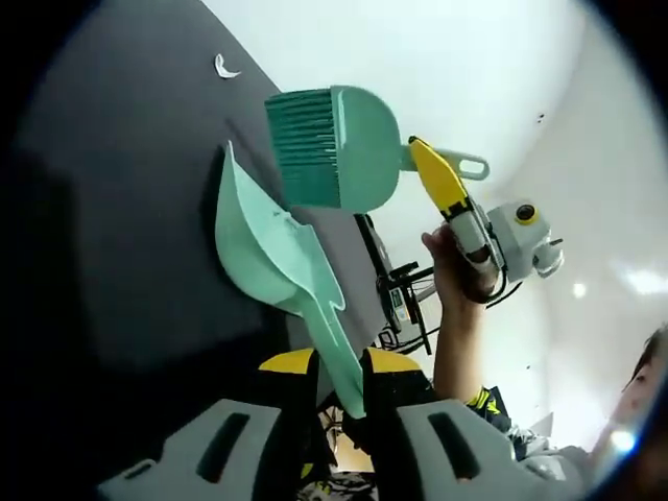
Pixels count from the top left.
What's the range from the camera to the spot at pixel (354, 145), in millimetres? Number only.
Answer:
160
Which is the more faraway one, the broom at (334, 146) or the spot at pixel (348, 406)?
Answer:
broom at (334, 146)
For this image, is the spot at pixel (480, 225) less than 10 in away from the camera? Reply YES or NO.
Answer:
YES
